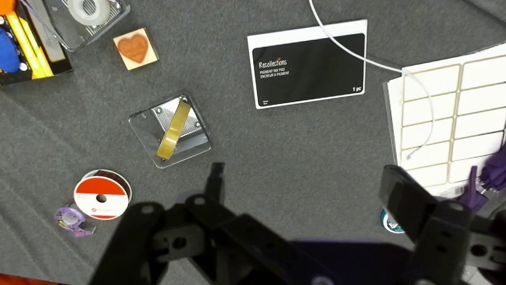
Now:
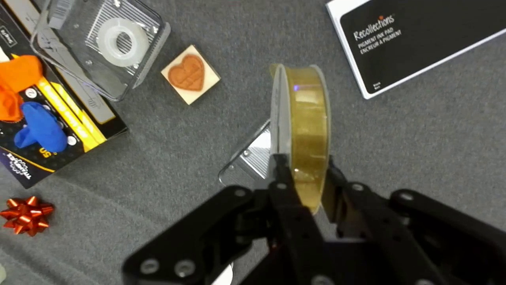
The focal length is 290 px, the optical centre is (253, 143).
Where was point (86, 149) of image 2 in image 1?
[33, 77]
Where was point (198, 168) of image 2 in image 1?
[123, 119]
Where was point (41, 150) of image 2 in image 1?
out of view
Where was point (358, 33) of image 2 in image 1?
[262, 63]
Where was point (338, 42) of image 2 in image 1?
[249, 64]
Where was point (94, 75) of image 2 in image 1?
[56, 20]
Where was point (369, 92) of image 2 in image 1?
[259, 104]
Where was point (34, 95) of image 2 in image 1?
[1, 22]
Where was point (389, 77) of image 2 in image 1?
[274, 99]
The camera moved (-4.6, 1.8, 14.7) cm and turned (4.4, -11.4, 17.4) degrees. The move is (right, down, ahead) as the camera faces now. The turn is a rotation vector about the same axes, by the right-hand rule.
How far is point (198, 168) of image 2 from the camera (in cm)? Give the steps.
Same point in image 1: (123, 119)
Lens distortion: small
Corrected for the turn = (123, 119) rotated by (-4.4, 11.4, -17.4) degrees = (189, 171)
Shift in x = 189 − 198 = -9 px, too small to triangulate
Estimated depth ≈ 41.3 cm
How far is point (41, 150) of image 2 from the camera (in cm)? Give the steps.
Same point in image 1: out of view, so can't triangulate
Estimated depth ≈ 33.9 cm
